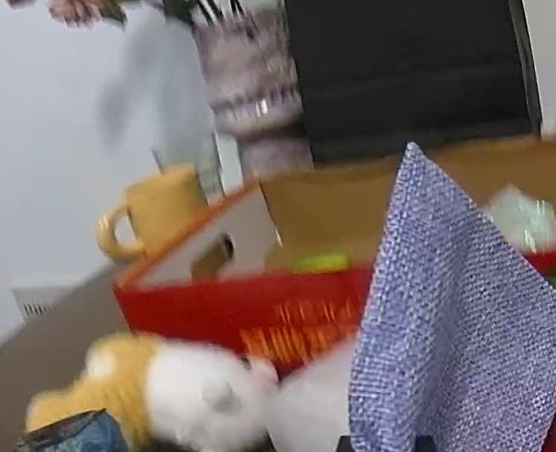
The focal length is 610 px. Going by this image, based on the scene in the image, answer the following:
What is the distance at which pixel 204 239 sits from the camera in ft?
1.600

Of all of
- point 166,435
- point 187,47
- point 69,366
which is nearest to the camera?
point 166,435

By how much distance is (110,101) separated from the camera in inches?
40.01

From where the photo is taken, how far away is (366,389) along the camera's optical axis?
12.7 centimetres

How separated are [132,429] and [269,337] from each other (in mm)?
99

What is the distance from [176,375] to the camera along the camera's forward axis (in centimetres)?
30.0

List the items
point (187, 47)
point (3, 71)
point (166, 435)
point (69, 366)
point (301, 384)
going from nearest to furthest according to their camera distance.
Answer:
point (301, 384)
point (166, 435)
point (69, 366)
point (187, 47)
point (3, 71)

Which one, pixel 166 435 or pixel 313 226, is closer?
pixel 166 435

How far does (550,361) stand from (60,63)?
42.29 inches

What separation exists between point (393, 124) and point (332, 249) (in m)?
0.182

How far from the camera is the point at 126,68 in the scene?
3.193 ft

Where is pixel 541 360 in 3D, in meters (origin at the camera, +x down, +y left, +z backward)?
(0.036, -0.072, -0.153)

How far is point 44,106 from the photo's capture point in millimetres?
1112

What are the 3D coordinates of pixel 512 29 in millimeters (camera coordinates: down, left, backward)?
(-199, -220, -541)

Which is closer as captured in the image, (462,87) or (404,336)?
(404,336)

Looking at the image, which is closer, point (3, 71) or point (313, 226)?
point (313, 226)

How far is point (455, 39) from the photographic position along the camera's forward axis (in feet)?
1.905

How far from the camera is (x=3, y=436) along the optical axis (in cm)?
39.3

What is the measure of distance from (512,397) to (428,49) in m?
0.516

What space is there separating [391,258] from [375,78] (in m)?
0.539

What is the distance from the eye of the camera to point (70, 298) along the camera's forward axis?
0.655m

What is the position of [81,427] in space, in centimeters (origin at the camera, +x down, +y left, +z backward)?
(7.7, 8.1, -22.4)

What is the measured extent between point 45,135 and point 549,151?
0.976 metres
